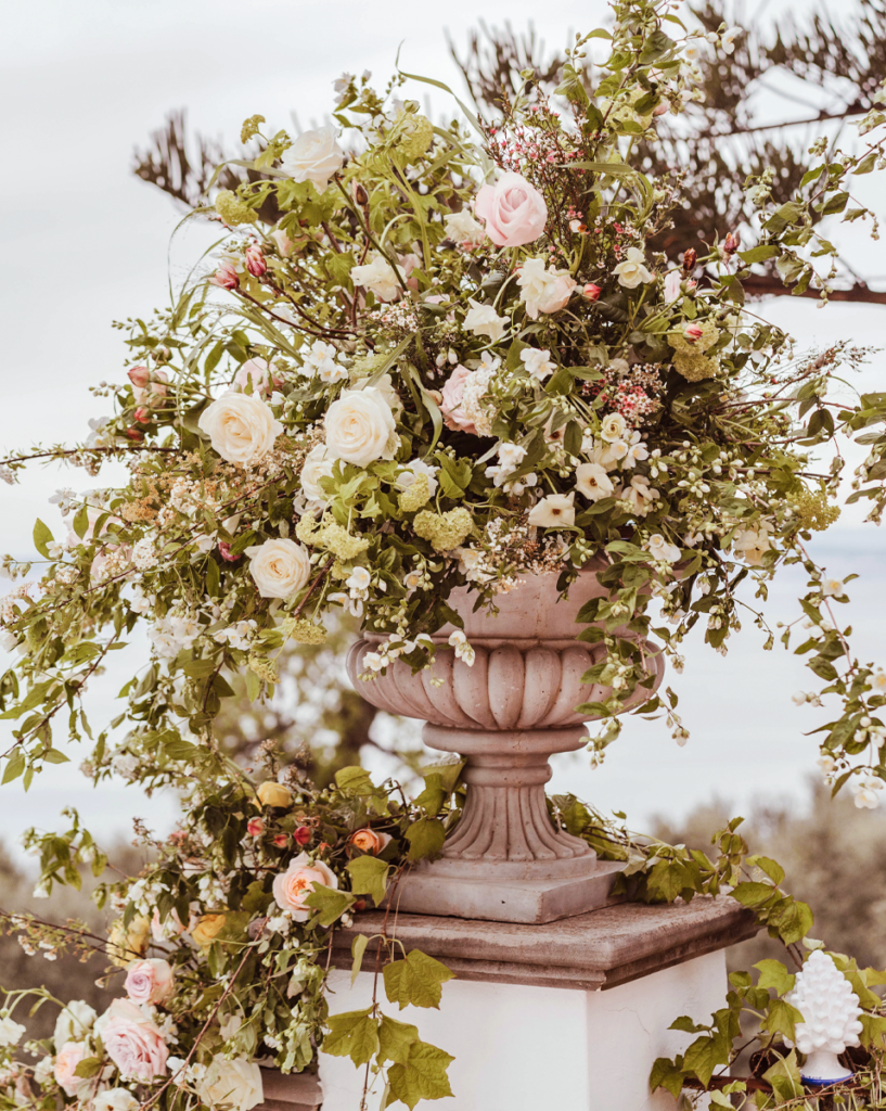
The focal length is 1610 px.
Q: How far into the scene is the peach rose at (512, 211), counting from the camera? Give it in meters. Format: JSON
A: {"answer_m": 1.841}
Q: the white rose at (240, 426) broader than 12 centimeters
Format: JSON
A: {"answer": false}
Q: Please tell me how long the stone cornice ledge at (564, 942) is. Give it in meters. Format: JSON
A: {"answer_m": 0.516}
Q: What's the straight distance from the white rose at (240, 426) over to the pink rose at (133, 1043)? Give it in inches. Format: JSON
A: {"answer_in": 32.7}
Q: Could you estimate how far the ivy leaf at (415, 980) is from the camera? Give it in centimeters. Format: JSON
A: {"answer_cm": 185.6}
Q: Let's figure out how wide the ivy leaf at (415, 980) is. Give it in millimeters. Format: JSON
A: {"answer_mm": 81}
